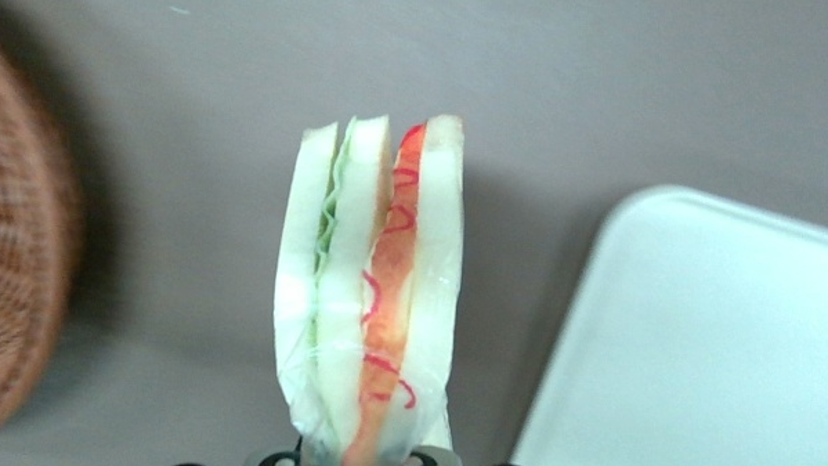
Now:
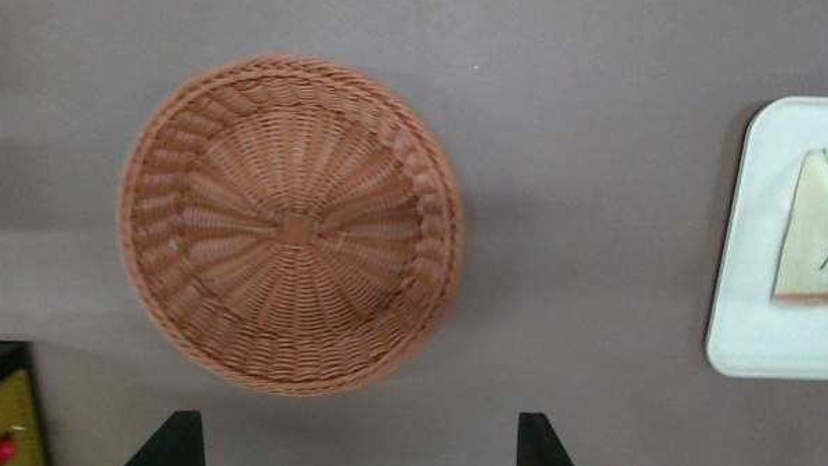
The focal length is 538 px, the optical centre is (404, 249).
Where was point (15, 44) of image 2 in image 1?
out of view
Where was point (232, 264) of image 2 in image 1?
out of view
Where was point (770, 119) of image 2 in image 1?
[648, 218]
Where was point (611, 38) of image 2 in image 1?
[408, 13]
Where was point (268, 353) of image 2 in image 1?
out of view
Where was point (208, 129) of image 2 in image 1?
out of view
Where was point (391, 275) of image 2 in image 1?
[9, 306]
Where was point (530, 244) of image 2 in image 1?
[236, 314]
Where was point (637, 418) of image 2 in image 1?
out of view
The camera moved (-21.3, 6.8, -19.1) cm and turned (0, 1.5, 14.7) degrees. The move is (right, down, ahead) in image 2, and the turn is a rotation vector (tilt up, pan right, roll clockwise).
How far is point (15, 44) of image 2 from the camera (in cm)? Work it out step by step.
Match in image 1: out of view, so can't triangulate
Estimated depth ≈ 46.6 cm
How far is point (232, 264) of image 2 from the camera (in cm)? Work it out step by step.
Match in image 1: out of view, so can't triangulate
Estimated depth ≈ 50.1 cm
